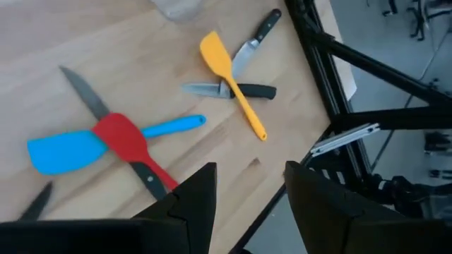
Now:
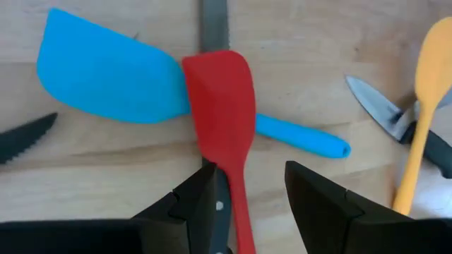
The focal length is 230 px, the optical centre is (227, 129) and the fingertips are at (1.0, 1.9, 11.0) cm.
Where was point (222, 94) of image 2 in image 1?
[117, 132]
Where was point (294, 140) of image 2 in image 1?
[171, 130]
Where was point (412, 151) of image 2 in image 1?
[238, 99]
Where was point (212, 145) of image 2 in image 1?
[127, 154]
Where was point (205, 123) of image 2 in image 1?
[117, 147]
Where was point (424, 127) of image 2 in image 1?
[233, 86]
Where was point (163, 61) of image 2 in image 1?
[83, 134]
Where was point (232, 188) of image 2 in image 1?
[151, 168]
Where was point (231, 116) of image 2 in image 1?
[127, 138]
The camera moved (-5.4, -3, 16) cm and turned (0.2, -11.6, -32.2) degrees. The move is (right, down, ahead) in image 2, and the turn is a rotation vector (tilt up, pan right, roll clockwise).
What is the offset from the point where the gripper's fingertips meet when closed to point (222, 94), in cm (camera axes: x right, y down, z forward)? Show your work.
Match in image 1: (117, 132)
Lens distortion: small
Without the rotation = (117, 132) rotated by (-0.2, 11.6, 32.2) degrees = (181, 90)
Disparity in x = 181 - 222 = -41 px
Pixels from centre = 181 - 227 = -46 px
Depth = (focal length * move right - pixels from centre * move ahead) / disparity = (230 * (-5.4) - (-46) * 16) / (-41) = (-1242 - (-736)) / (-41) = -506 / (-41) = 12.3 cm
Right of the camera = (x - centre x) * depth / focal length = (222 - 227) * 12.3 / 230 = -0.3 cm
Down from the camera = (y - centre y) * depth / focal length = (94 - 129) * 12.3 / 230 = -1.9 cm
Offset = (right, down, depth) - fingertips = (-0.3, -1.9, 12.3) - (1.0, 1.9, 11.0) = (-1.3, -3.8, 1.3) cm
Between the fingers? no
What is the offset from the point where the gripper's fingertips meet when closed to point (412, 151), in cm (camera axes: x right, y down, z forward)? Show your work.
Match in image 1: (238, 99)
Lens distortion: small
Without the rotation = (238, 99) rotated by (-0.2, 11.6, 32.2) degrees = (298, 123)
Disparity in x = 298 - 412 = -114 px
Pixels from centre = 298 - 227 = 71 px
Depth = (focal length * move right - pixels from centre * move ahead) / disparity = (230 * (-5.4) - 71 * 16) / (-114) = (-1242 - 1136) / (-114) = -2378 / (-114) = 20.9 cm
Right of the camera ~ 17.1 cm
Down from the camera ~ 2.0 cm
Offset = (right, down, depth) - fingertips = (17.1, 2.0, 20.9) - (1.0, 1.9, 11.0) = (16.1, 0.1, 9.9) cm
Between the fingers? no
